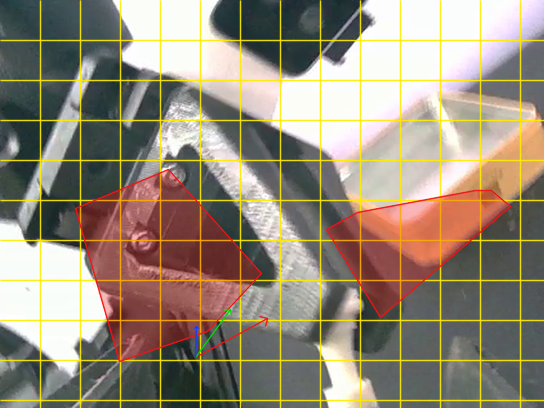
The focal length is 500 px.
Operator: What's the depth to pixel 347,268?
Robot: Its depth is about 0.120 m.
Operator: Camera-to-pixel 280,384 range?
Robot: Roughly 0.479 m.
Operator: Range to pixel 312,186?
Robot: Depth: 0.145 m.
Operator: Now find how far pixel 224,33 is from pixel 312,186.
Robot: It's about 0.056 m.
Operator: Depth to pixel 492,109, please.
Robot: It's roughly 0.536 m from the lens.
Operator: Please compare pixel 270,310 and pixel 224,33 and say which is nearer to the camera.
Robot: Should be pixel 270,310.
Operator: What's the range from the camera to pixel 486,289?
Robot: Somewhere near 0.420 m.
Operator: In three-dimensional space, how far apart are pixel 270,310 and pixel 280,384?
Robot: 0.393 m or so.
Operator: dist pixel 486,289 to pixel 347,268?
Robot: roughly 0.347 m
